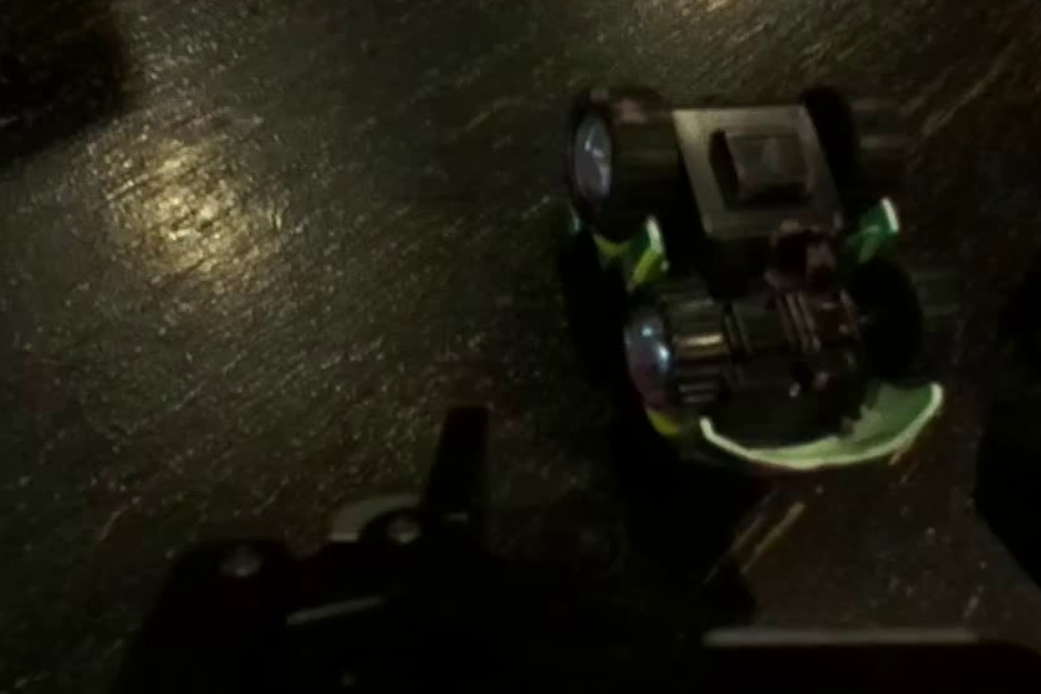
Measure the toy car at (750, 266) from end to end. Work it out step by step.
Actual span ≈ 7.1 cm
Edges: (729, 105), (778, 473)
Apparent span = √((778 - 729)² + (473 - 105)²) = 371 px
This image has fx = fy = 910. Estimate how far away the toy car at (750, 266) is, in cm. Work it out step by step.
Depth = focal length · actual span / apparent span = 910 · 7.1 / 371 = 17.4 cm
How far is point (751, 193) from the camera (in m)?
0.168
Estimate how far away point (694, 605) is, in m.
0.190
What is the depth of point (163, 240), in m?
0.184
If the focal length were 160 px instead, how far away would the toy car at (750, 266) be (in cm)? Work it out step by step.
Depth = focal length · actual span / apparent span = 160 · 7.1 / 371 = 3.1 cm
